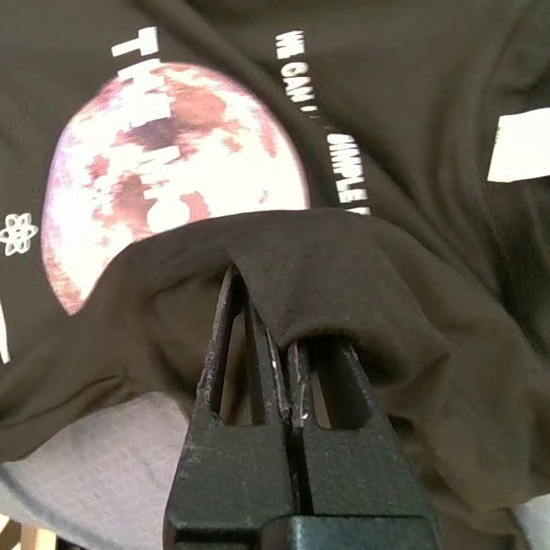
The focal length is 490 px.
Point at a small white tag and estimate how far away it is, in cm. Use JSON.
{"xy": [532, 143], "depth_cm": 17.8}
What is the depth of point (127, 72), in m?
0.232
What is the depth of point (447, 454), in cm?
15.6
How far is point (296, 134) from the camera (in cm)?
20.7
